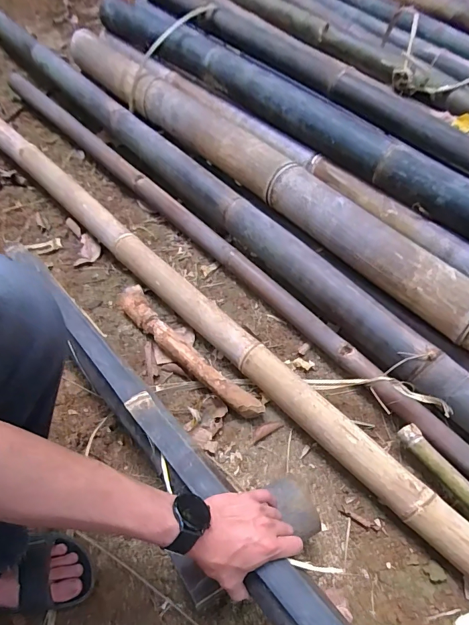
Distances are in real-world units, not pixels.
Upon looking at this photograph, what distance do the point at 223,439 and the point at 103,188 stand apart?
83.7 cm

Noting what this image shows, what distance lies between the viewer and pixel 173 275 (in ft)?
2.801

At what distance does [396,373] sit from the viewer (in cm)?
68.2

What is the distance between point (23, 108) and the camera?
58.16 inches

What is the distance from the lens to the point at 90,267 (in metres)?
0.966

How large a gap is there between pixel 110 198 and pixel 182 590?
1005 millimetres

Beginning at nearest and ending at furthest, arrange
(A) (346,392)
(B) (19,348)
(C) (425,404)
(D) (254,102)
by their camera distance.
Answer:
(B) (19,348)
(C) (425,404)
(A) (346,392)
(D) (254,102)

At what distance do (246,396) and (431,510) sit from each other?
0.352 m

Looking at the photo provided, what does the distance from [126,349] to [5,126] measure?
809 millimetres

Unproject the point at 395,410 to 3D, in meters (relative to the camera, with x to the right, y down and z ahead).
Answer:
(0.286, 0.185, 0.660)

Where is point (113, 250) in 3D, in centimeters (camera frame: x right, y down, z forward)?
(-26.9, -10.5, 93.6)

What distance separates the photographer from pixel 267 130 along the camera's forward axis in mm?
1093

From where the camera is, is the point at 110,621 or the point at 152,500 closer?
the point at 152,500

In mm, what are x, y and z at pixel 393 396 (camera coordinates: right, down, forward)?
(279, 159, 659)

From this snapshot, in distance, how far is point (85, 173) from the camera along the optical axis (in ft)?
4.107

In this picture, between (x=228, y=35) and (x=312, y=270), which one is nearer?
(x=312, y=270)

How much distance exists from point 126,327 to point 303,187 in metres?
0.456

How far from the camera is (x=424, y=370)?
660 mm

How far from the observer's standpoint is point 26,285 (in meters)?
0.339

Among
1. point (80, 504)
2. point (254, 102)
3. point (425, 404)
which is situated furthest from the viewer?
point (254, 102)

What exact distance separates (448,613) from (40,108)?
5.501 feet

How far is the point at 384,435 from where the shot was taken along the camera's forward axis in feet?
2.249
